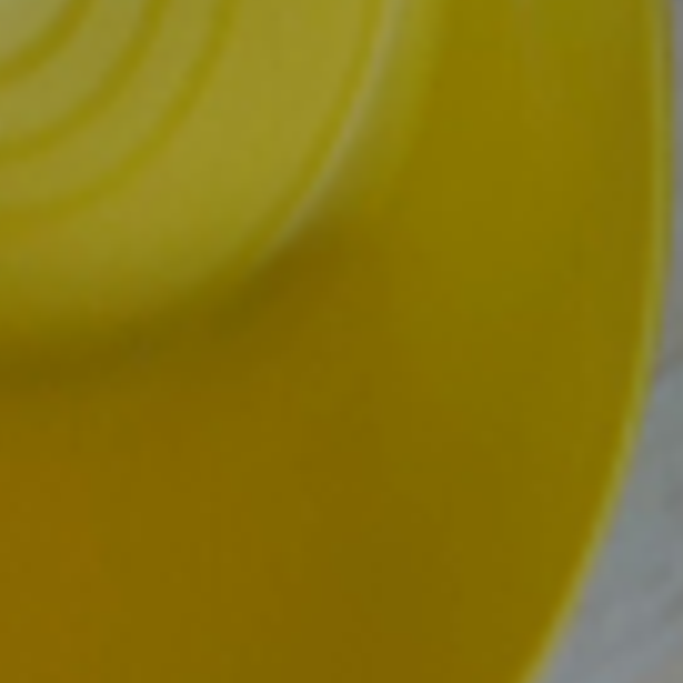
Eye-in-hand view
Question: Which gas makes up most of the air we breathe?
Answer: Nitrogen

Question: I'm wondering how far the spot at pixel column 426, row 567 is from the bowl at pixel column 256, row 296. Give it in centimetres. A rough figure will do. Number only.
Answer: 4

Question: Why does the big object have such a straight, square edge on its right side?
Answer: It doesn't; that edge is curved.

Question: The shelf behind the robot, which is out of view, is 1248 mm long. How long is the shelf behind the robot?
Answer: The shelf behind the robot is 1248 mm long.

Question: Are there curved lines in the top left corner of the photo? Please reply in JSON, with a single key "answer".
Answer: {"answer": "yes"}

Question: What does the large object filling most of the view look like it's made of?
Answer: It looks like it's made of smooth plastic.

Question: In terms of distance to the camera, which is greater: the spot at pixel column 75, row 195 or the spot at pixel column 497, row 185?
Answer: spot at pixel column 75, row 195

